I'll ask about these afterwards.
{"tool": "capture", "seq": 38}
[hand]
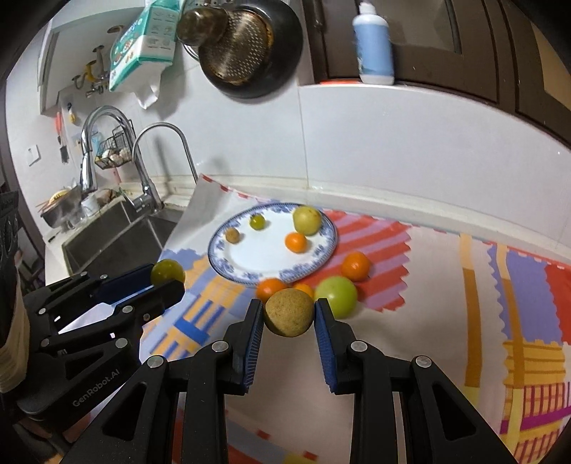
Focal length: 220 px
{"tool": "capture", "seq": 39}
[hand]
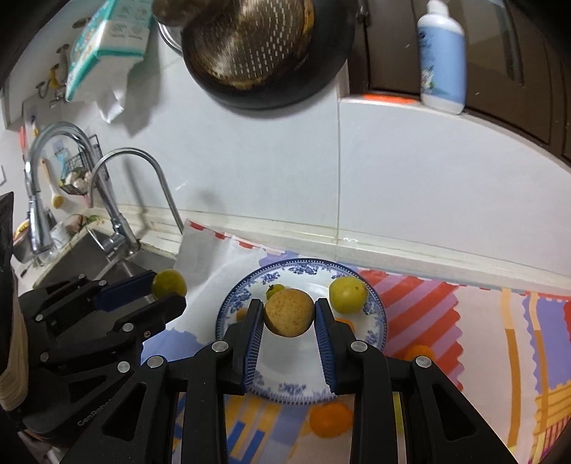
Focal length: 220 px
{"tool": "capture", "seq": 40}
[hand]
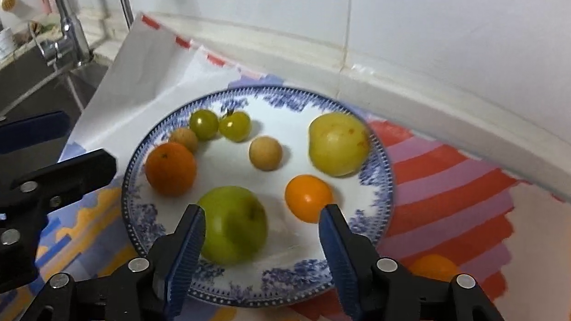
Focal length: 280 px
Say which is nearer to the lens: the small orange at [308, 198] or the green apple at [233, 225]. Going with the green apple.
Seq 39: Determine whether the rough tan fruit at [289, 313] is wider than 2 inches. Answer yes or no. no
